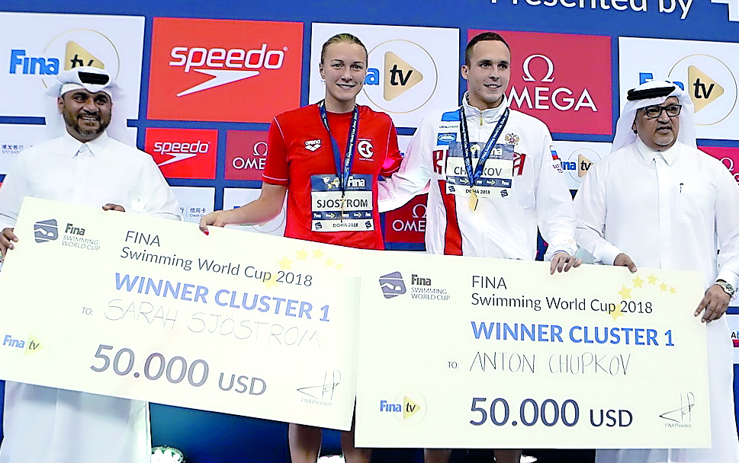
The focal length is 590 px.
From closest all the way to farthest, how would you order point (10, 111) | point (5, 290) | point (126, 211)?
point (5, 290)
point (126, 211)
point (10, 111)

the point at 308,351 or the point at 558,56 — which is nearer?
the point at 308,351

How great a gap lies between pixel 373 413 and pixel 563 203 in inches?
45.2

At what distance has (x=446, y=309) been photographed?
212cm

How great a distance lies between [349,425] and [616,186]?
1.58m

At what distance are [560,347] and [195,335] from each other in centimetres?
132

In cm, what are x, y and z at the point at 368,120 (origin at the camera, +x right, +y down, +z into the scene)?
(0, -47, 254)

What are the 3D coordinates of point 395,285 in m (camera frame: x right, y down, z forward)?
(0.09, 0.19, 2.09)

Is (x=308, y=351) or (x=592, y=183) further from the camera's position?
(x=592, y=183)

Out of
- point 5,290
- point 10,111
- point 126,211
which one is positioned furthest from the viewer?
point 10,111

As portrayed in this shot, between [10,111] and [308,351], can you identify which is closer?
[308,351]

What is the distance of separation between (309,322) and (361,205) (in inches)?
21.9

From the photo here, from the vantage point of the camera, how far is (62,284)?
210cm

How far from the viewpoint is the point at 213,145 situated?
317cm

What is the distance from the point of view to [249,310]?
2.13m

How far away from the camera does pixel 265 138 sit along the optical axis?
3.20 m

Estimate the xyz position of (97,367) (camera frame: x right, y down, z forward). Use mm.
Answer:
(-929, 466, 2030)

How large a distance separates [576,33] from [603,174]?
1.07 metres

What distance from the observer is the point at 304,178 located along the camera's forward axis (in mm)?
2464

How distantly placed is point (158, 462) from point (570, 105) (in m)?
2.82

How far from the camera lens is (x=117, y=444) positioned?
7.75 ft

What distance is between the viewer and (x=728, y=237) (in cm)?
260

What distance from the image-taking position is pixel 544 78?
3.28m
